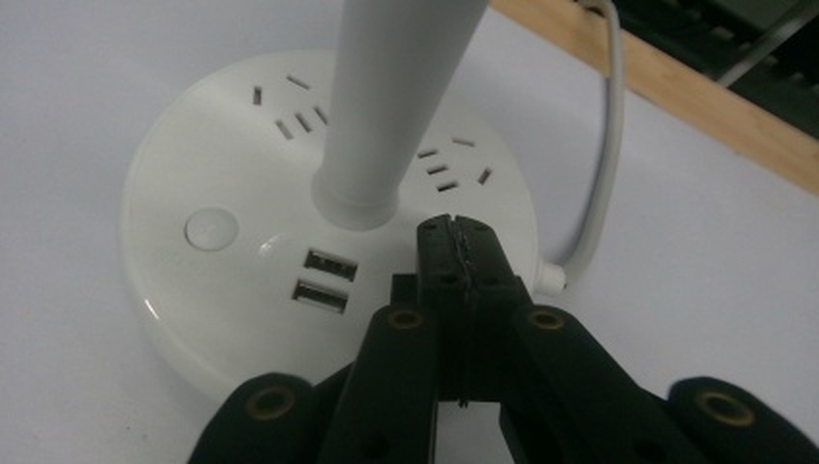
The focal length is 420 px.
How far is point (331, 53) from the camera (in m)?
0.139
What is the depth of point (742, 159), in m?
0.235
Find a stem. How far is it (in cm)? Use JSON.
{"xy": [396, 95], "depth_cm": 6.2}
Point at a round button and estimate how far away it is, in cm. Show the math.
Position in the image: (211, 229)
Endpoints: (184, 229), (238, 229)
Apparent span = 238 − 184 = 54 px
Actual span ≈ 1.2 cm
Distance from the camera = focal length × actual span / apparent span = 420 × 1.2 / 54 = 9.3 cm
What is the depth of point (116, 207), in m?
0.127
